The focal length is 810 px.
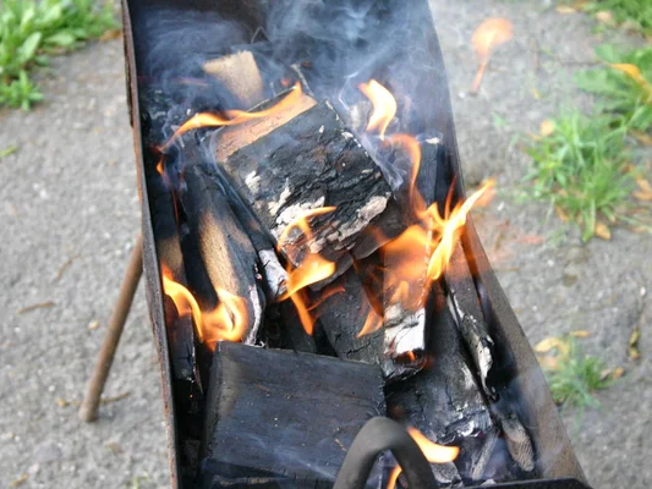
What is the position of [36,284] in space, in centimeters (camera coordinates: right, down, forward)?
(-107, 15, 300)

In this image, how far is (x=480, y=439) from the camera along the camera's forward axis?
1615mm

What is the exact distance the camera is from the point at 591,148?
11.1ft

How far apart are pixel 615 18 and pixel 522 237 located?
5.24 feet

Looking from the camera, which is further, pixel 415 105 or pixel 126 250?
pixel 126 250

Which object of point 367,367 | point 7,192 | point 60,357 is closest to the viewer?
point 367,367

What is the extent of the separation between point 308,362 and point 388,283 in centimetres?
33

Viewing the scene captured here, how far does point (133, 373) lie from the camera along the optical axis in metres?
2.77

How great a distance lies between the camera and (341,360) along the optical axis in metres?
1.62

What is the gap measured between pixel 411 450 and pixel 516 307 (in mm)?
2005

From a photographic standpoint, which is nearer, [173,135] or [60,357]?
[173,135]

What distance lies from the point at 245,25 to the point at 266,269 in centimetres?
100

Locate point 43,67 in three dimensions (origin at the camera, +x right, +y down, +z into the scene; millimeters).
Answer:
(-1350, -844, 3875)

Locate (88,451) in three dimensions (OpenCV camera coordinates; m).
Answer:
(-0.74, 0.65, 2.54)

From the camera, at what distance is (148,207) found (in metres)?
1.66

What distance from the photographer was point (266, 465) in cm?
144

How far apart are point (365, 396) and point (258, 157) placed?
2.01ft

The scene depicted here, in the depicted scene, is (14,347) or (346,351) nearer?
(346,351)

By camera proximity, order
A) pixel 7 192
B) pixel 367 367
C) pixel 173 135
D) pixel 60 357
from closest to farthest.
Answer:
pixel 367 367 → pixel 173 135 → pixel 60 357 → pixel 7 192

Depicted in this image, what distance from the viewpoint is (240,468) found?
56.8 inches

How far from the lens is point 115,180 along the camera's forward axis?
341cm

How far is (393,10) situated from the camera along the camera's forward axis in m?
2.33

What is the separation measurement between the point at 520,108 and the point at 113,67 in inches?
76.0
